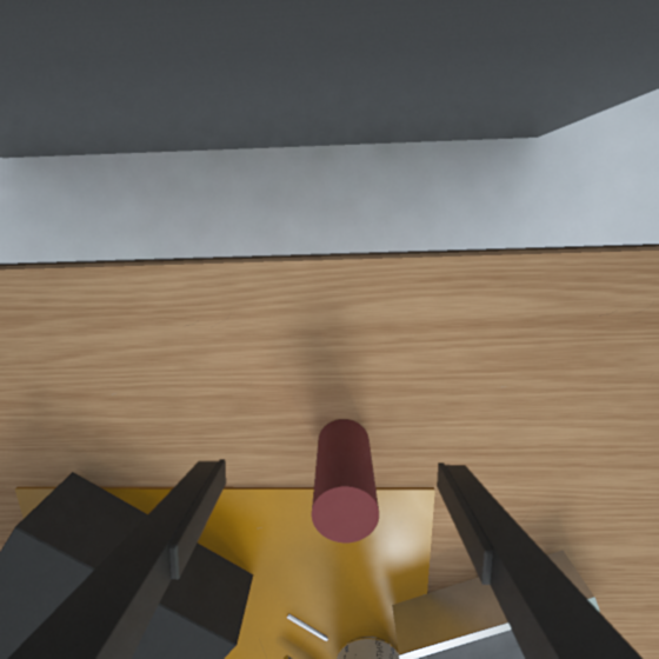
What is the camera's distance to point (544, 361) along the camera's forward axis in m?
0.252

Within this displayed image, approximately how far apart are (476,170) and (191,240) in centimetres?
66.7

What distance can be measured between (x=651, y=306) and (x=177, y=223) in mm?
889

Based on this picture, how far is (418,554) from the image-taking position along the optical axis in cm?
29.5

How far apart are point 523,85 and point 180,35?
1.329 feet

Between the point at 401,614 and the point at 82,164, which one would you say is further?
the point at 82,164

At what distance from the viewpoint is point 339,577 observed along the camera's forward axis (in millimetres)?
303

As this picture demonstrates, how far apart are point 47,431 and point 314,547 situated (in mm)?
214

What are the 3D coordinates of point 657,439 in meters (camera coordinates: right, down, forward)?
(0.227, 0.076, 0.266)

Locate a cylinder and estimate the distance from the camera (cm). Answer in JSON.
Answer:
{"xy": [344, 484], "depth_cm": 20.2}

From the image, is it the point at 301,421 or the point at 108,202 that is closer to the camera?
the point at 301,421

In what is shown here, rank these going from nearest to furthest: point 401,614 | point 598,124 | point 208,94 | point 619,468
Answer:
point 619,468 < point 401,614 < point 208,94 < point 598,124

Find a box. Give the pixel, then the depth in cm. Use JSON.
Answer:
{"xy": [81, 544], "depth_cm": 24.5}

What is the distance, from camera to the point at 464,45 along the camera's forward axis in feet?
1.189

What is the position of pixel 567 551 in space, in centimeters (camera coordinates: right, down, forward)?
(18.3, 17.0, 29.5)

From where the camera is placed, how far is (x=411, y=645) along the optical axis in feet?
0.907

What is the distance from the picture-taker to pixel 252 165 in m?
0.856

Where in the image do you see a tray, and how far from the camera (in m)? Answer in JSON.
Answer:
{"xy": [464, 620], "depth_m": 0.276}

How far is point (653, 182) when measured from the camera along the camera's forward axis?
0.848 meters

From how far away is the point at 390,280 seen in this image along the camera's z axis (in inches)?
9.44
